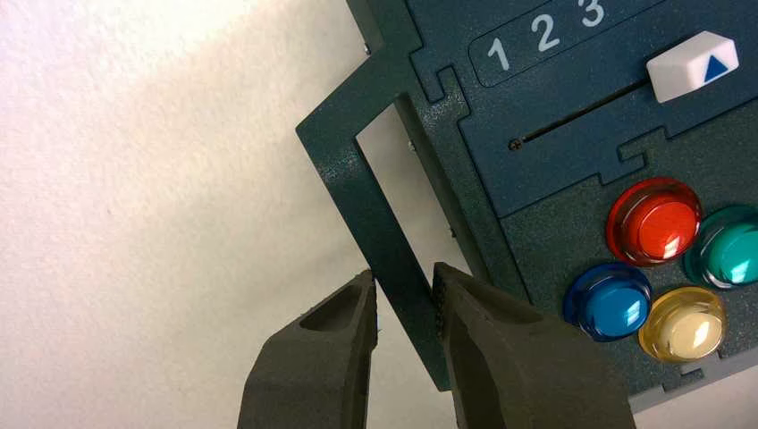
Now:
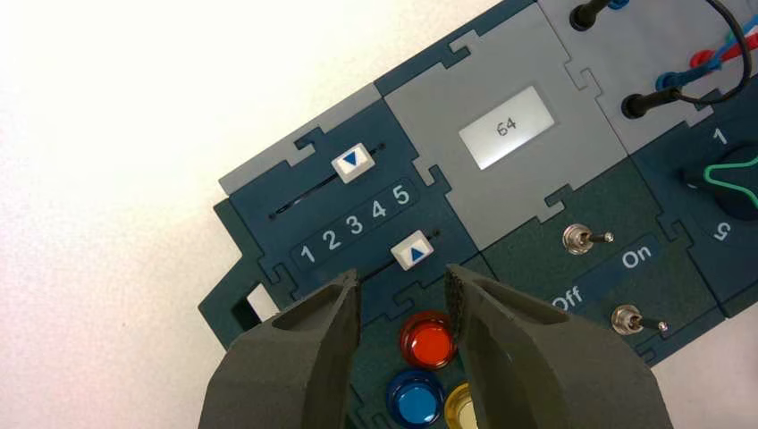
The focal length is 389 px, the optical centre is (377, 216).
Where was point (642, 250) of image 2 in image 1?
out of view
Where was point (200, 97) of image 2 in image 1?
out of view
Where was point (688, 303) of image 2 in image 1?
out of view
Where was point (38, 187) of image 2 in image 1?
out of view
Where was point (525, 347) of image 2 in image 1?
on the gripper
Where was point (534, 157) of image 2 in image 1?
out of view
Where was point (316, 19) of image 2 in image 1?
out of view
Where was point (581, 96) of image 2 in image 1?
out of view
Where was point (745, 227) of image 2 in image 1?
out of view
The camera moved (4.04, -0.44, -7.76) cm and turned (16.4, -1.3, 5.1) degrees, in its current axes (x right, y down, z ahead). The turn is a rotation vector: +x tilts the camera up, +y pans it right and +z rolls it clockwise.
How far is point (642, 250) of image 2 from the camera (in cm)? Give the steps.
In image 1: out of view, so can't triangulate
Depth ≈ 21.8 cm
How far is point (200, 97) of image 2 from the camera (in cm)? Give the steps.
In image 1: out of view, so can't triangulate
Depth ≈ 29.3 cm
